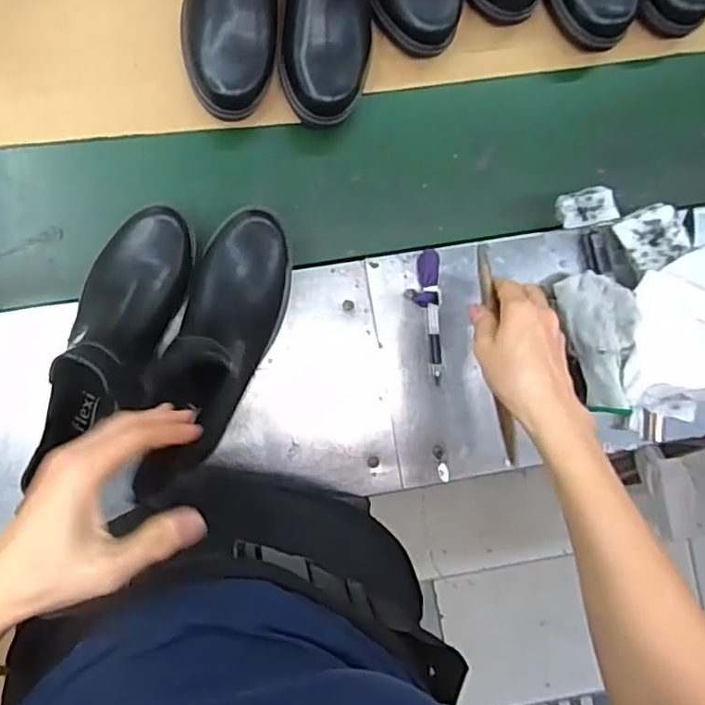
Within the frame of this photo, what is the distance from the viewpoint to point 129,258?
1.609 feet

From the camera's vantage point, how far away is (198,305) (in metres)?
0.485

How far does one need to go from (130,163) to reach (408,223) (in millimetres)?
297

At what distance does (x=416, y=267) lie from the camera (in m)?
0.599

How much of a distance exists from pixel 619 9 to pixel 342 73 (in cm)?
30.6

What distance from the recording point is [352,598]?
0.407 metres

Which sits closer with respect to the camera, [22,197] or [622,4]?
[22,197]

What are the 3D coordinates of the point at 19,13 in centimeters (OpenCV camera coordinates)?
(-35.3, -36.0, 53.1)

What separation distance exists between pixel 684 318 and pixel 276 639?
0.486 meters

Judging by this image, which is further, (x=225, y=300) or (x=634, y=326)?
(x=634, y=326)

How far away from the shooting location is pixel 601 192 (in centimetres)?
60.1

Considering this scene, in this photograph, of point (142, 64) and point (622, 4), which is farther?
point (622, 4)

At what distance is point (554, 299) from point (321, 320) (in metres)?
0.230

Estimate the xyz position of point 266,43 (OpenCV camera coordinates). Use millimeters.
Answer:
(-86, -306, 539)

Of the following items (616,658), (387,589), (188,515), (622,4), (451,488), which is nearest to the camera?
(188,515)

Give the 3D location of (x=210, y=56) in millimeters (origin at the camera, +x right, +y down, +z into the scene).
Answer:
(-143, -297, 538)

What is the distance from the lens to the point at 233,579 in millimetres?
363

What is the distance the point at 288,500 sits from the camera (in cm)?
50.0

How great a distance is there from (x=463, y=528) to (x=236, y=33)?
121.0 cm

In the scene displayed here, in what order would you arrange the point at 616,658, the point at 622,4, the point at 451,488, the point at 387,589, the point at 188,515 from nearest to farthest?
the point at 188,515 < the point at 616,658 < the point at 387,589 < the point at 622,4 < the point at 451,488

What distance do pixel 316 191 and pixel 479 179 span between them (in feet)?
0.579

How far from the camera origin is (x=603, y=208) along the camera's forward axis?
0.607m

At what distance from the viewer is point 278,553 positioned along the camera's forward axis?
394mm
